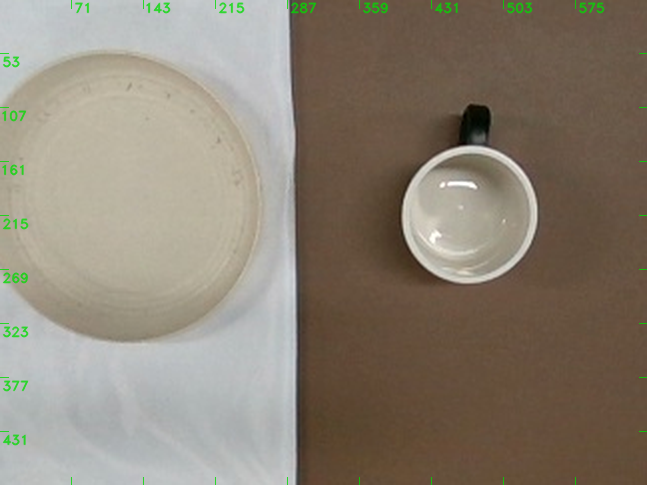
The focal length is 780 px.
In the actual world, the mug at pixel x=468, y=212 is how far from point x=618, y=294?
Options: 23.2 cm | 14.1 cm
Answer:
14.1 cm
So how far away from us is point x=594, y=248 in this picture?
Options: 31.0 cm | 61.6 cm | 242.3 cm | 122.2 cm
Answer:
61.6 cm
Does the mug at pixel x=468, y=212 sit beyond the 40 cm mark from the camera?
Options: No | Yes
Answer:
Yes
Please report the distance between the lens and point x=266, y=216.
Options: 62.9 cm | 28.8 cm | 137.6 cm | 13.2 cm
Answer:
62.9 cm
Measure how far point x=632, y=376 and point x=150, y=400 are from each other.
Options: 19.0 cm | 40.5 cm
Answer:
40.5 cm
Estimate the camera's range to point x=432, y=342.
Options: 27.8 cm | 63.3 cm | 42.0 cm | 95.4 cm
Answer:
63.3 cm
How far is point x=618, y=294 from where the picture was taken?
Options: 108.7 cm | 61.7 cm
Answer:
61.7 cm
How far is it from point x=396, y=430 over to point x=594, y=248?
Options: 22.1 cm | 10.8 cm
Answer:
22.1 cm
